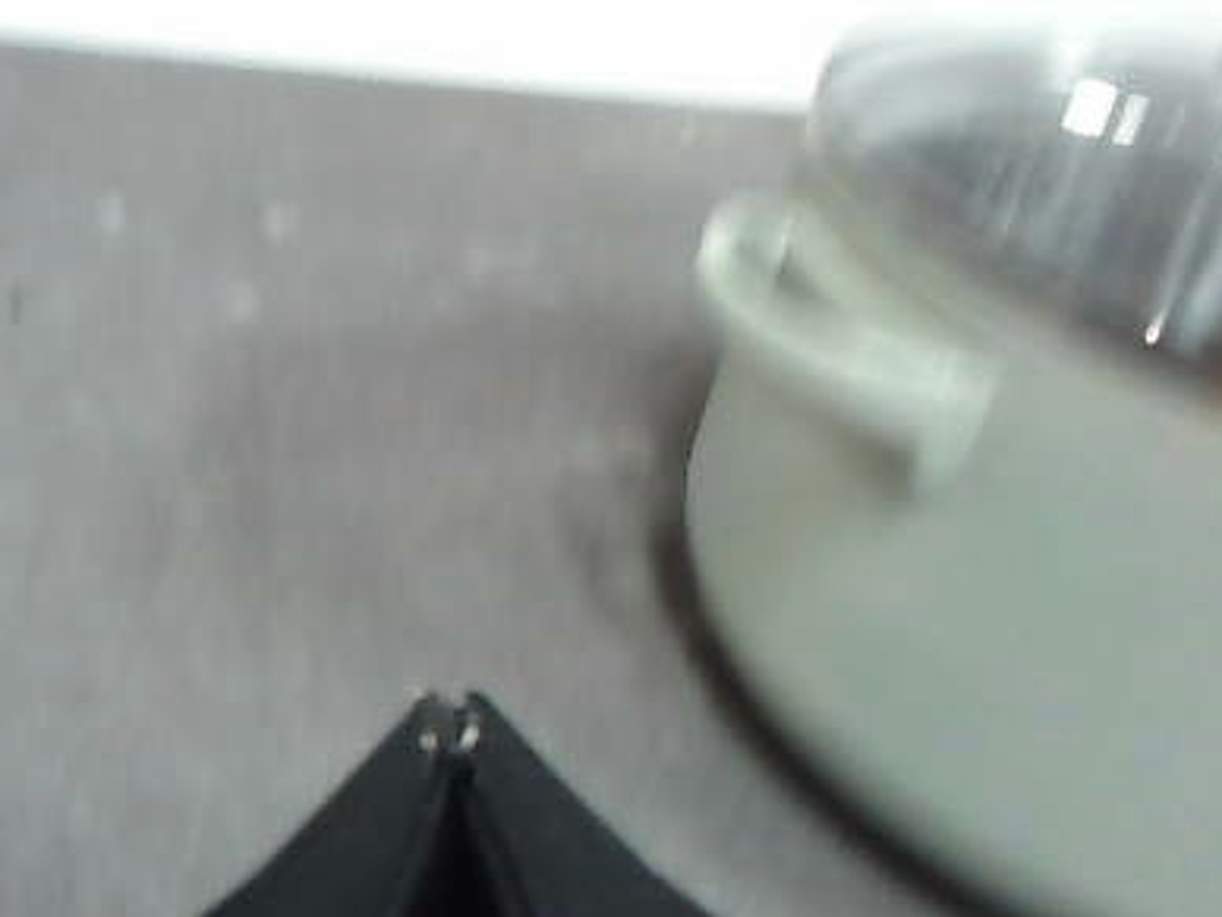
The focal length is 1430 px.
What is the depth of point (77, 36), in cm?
72.6
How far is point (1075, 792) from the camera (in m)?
0.28
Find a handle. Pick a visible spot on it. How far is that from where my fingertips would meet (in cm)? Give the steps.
Where the fingertips would meet: at (451, 741), depth ≈ 13.3 cm
Handle: at (845, 332), depth ≈ 29.5 cm
Ahead = object depth - fingertip depth = 29.5 - 13.3 = 16.2 cm
Right of the fingertips ≈ 8.1 cm
Down from the fingertips ≈ -5.2 cm
Total distance = sqrt(ahead^2 + right^2 + down^2) = sqrt(16.2^2 + 8.1^2 + (-5.2)^2) = 18.8 cm
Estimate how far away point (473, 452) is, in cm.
45.8
